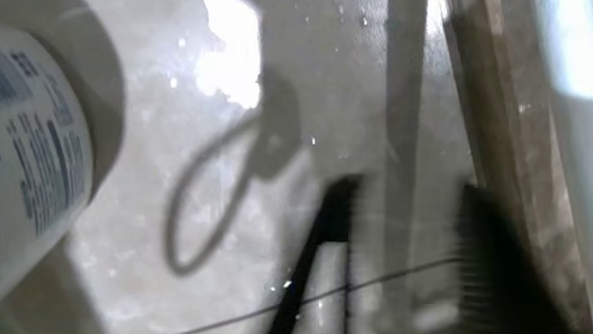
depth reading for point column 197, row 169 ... 300 mm
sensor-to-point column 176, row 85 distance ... 289 mm
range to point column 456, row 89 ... 288 mm
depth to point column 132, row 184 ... 302 mm
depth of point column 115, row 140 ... 296 mm
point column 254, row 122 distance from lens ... 294 mm
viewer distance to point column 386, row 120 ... 293 mm
